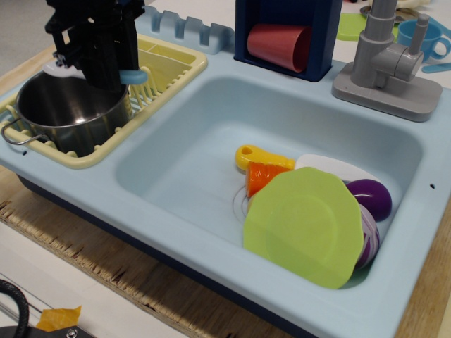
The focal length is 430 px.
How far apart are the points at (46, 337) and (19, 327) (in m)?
0.019
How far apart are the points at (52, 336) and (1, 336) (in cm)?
3.0
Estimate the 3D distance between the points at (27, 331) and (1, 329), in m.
0.016
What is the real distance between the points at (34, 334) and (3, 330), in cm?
1.9
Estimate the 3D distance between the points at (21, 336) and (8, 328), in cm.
1.1
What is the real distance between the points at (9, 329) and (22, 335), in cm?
0.9
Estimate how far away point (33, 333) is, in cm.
25.3
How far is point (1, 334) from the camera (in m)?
0.253
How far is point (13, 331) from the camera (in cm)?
25.4
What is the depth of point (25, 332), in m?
0.253
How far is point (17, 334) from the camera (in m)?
0.253
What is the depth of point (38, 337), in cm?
25.1
